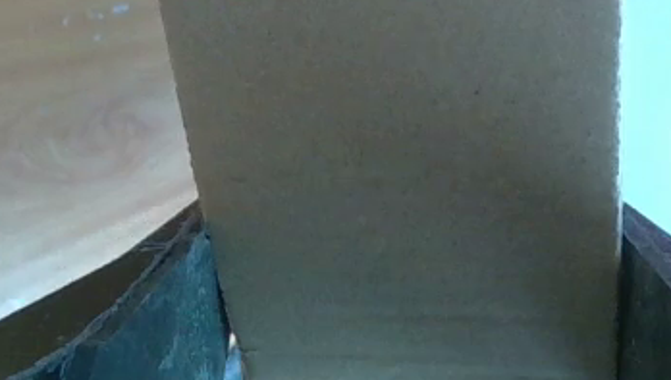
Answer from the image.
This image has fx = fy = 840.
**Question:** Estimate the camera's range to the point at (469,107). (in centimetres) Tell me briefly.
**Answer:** From the viewpoint of this photo, the point at (469,107) is 10.7 cm away.

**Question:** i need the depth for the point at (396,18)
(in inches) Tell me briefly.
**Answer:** From the lens, the point at (396,18) is about 4.0 in away.

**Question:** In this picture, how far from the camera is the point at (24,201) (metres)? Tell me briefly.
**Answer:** The range from the camera to the point at (24,201) is 0.278 m.

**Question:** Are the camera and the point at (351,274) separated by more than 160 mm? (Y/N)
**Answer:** N.

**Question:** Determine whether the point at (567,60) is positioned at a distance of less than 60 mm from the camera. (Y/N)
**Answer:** N.

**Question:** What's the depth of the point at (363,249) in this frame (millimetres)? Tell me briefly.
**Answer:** The range from the camera to the point at (363,249) is 119 mm.

